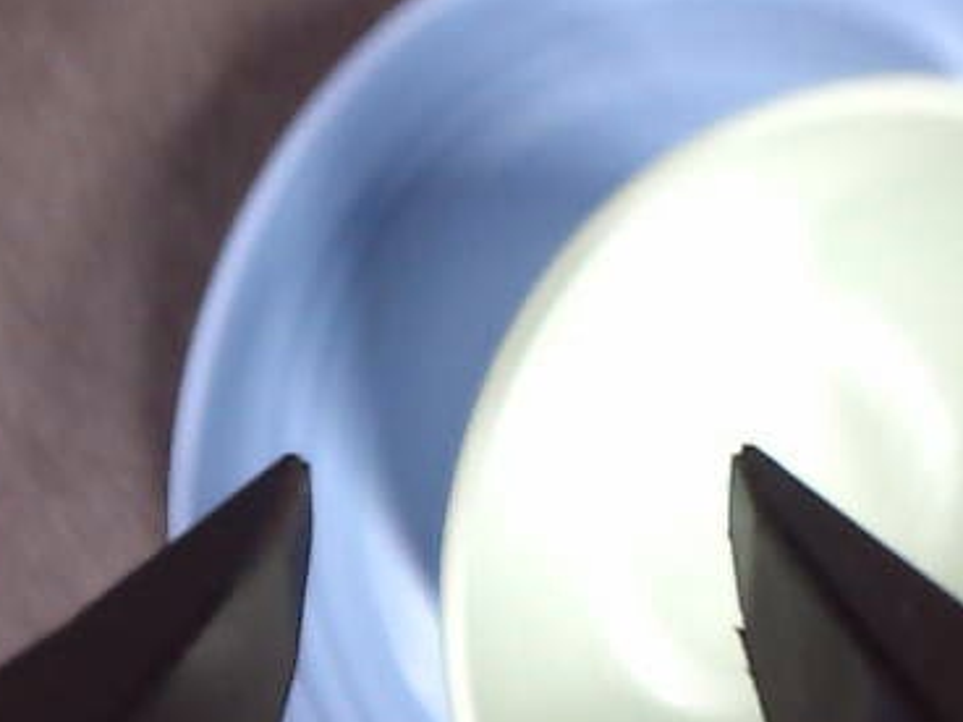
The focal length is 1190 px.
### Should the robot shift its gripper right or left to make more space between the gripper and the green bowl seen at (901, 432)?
left

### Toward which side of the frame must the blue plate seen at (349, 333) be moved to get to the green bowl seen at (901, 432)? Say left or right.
right

